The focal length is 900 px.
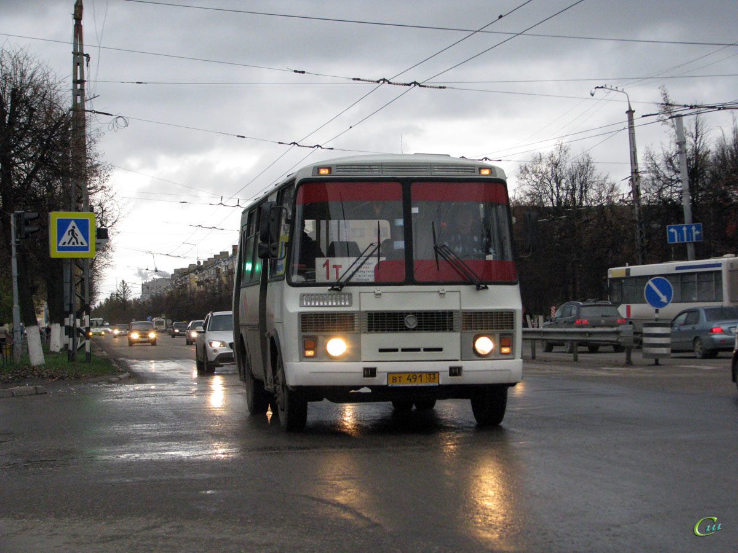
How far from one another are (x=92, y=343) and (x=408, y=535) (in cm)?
6173

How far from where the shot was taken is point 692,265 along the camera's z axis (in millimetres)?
31750

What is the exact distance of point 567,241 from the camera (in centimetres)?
6225

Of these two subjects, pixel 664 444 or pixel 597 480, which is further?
pixel 664 444

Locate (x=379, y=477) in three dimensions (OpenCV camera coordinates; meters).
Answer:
(0.08, 1.55, 6.96)

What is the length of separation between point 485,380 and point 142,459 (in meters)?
3.45

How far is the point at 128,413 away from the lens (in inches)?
492

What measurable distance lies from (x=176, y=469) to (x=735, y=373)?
27.9 feet

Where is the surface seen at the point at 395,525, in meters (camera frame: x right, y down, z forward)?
(0.16, 1.48, 5.37)

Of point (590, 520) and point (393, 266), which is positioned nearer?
point (590, 520)

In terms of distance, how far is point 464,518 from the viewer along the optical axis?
18.1 ft

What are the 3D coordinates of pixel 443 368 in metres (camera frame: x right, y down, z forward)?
(0.75, 0.93, 9.14)

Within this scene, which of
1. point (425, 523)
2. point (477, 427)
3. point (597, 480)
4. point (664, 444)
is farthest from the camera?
point (477, 427)

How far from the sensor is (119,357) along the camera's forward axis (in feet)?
124

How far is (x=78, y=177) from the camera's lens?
1014 inches

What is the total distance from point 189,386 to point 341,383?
384 inches

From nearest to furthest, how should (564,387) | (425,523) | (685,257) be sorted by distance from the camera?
(425,523)
(564,387)
(685,257)

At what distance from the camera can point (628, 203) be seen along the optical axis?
46.9m

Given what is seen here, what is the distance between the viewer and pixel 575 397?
1334 cm

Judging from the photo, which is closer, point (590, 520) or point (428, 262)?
point (590, 520)

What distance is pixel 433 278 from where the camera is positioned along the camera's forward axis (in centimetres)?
925

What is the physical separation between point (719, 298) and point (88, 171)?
2105cm

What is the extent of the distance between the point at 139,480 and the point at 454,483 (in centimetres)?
245
